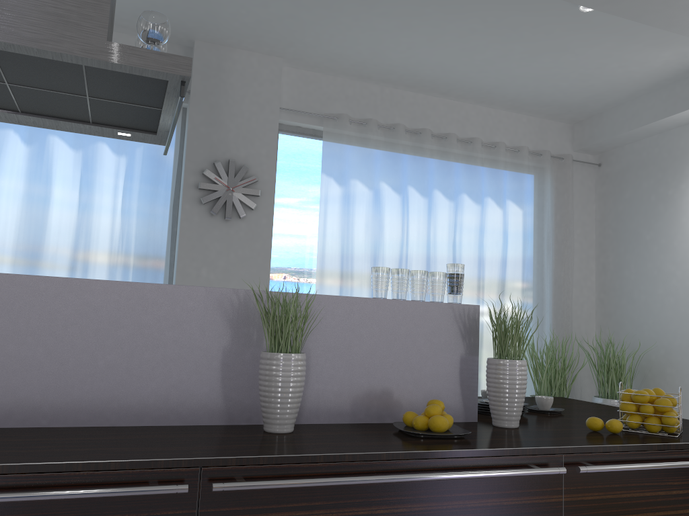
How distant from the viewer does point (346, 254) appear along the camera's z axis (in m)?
5.32

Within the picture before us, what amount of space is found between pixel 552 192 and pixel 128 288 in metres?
5.28

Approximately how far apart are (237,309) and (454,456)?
2.73ft

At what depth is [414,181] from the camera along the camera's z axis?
5662 mm

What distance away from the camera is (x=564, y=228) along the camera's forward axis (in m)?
6.20

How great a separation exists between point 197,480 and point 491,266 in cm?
479

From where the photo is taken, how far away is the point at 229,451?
1.55 metres

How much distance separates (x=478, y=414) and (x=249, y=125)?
340 cm

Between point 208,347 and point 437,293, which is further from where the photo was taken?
point 437,293

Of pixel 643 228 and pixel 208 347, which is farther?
pixel 643 228

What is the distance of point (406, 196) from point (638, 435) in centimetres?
372

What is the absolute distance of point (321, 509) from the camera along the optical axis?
155 centimetres

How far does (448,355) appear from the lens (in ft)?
7.43

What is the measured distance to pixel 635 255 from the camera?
19.4ft

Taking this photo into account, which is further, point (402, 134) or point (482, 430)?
point (402, 134)

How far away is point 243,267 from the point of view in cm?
491

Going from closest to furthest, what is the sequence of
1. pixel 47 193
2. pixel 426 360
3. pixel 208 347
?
pixel 208 347 → pixel 426 360 → pixel 47 193

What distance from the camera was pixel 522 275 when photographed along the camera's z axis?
5946mm

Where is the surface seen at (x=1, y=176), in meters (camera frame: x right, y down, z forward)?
(-2.55, -0.61, 4.44)

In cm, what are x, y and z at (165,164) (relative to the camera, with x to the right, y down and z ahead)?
(-145, -75, 481)

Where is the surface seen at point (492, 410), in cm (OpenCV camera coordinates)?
(54, 56, 220)

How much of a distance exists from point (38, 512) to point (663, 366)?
18.2 feet

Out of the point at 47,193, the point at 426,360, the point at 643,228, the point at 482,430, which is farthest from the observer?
the point at 643,228
